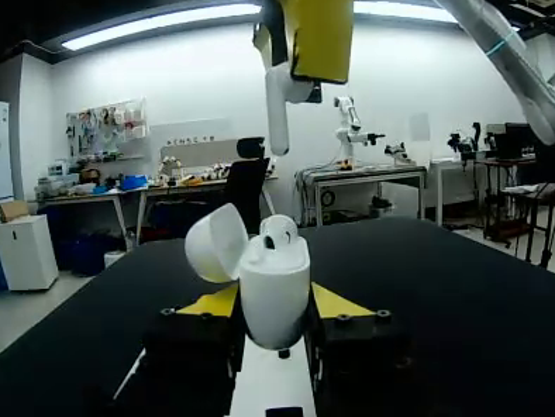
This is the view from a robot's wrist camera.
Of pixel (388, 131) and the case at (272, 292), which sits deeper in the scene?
pixel (388, 131)
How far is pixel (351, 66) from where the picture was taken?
about 2.92 m
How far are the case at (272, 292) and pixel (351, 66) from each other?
about 3.33 m
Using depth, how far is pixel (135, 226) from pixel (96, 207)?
about 0.55 m
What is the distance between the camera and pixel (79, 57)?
about 2.80 m
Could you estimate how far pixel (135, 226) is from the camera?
about 2.90 m
